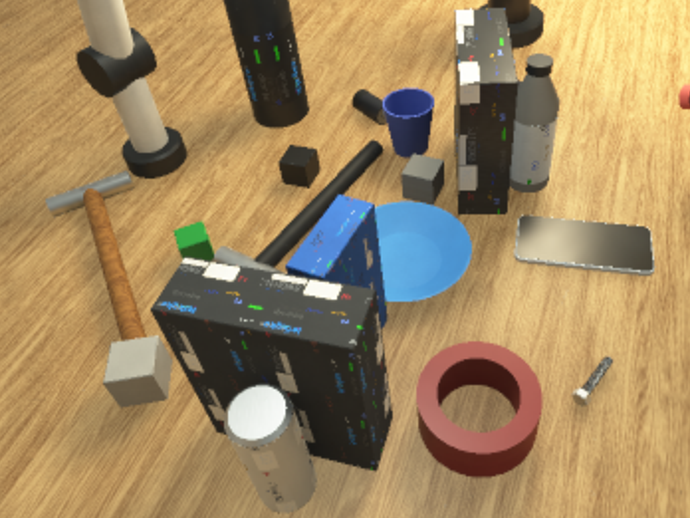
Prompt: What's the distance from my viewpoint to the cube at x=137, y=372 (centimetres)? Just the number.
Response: 64.2

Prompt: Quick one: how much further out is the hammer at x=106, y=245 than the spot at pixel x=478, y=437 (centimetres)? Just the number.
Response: 25.6

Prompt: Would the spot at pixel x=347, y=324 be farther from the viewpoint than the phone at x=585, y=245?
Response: Nope.

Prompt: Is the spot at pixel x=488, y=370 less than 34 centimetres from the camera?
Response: Nope.

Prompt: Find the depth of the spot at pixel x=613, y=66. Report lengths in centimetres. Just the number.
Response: 98.9

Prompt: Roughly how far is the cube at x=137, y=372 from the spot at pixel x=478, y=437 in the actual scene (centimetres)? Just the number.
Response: 33.4

